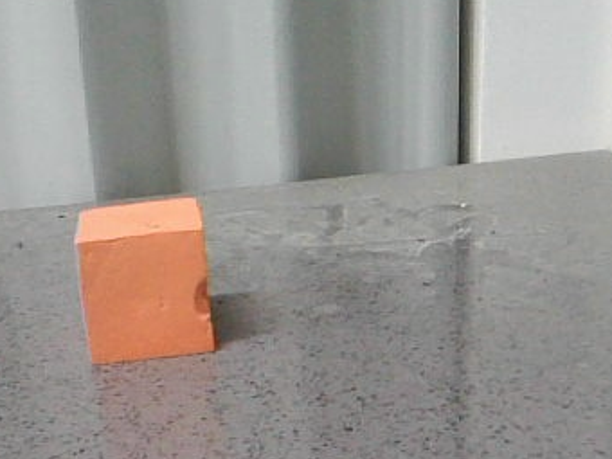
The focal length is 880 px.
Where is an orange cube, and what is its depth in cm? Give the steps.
Position in the image: (143, 281)
Opposite edges: (81, 287), (208, 273)
Span in pixels = √((208 − 81)² + (287 − 273)²) = 128 px
Physical span ≈ 5.7 cm
Depth = focal length × physical span / span in pixels = 880 × 5.7 / 128 = 39.2 cm
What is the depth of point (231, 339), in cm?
41.6
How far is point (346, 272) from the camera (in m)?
0.49
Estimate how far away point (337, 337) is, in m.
0.40
